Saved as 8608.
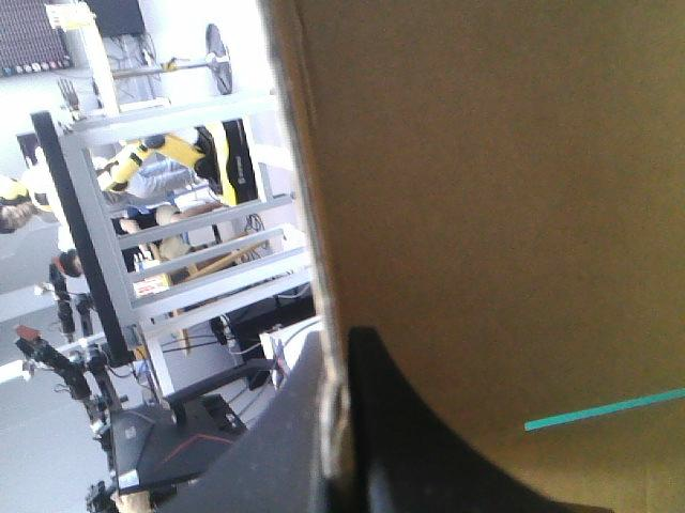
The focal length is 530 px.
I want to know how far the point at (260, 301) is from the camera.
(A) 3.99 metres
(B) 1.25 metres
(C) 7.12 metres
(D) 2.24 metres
(D)

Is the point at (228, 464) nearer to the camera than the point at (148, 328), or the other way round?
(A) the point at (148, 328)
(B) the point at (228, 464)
(B)

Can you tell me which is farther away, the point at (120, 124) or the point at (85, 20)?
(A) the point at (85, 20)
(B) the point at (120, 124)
(A)

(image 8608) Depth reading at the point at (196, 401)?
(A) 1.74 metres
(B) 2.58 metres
(A)

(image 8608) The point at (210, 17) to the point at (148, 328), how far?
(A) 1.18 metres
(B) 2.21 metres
(B)

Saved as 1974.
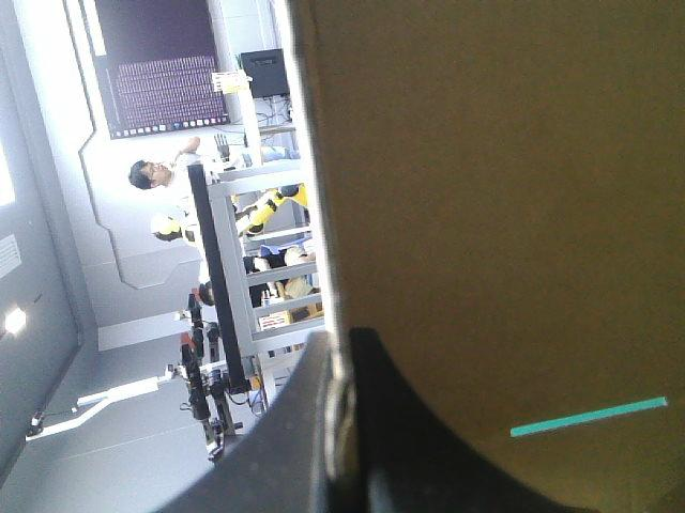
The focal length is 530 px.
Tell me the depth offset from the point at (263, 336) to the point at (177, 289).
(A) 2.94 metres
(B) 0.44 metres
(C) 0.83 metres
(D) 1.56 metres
(A)

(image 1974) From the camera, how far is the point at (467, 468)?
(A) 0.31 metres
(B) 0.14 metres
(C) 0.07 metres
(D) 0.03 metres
(C)

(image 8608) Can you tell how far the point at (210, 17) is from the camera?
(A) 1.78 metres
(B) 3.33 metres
(B)

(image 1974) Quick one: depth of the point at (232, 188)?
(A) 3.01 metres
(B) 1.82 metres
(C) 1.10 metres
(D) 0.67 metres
(B)

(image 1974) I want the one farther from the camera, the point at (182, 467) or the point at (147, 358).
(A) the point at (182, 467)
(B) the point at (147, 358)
(B)

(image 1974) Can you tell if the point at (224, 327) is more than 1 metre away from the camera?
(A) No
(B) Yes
(B)

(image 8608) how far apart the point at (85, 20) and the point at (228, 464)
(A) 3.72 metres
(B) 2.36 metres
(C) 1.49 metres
(A)

